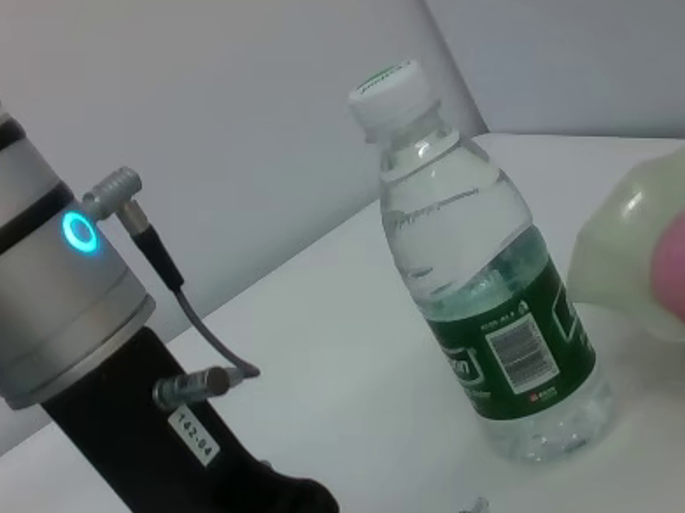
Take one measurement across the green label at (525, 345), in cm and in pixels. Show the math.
Physical size ≈ 5.6 cm
Opposite edges: (458, 379), (579, 320)
Size in pixels = √((579 − 458)² + (379 − 320)²) = 135 px
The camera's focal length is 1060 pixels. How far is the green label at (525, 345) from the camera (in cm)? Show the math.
Distance from the camera = focal length × physical size / size in pixels = 1060 × 5.6 / 135 = 44.0 cm
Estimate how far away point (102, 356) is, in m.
0.322
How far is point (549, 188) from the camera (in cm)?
73.4
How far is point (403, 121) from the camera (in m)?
0.404
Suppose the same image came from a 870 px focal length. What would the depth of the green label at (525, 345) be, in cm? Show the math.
Distance from the camera = focal length × physical size / size in pixels = 870 × 5.6 / 135 = 36.1 cm
